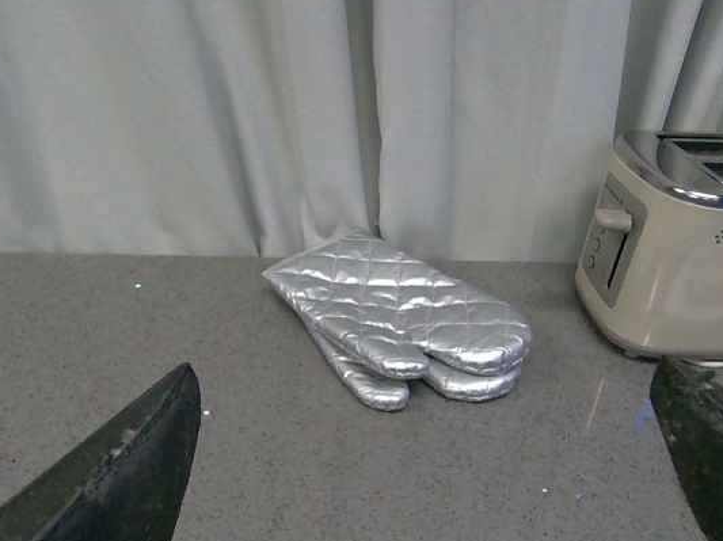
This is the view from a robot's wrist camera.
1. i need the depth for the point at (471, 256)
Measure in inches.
27.3in from the camera.
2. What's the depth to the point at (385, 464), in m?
The camera is 0.423m from the point at (385, 464).
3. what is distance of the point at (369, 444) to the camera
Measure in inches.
Close to 17.3in.
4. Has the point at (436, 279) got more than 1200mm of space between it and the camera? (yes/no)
no
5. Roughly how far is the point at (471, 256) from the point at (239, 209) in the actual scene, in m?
~0.295m
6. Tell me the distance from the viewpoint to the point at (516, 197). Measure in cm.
Approximately 64.3cm.
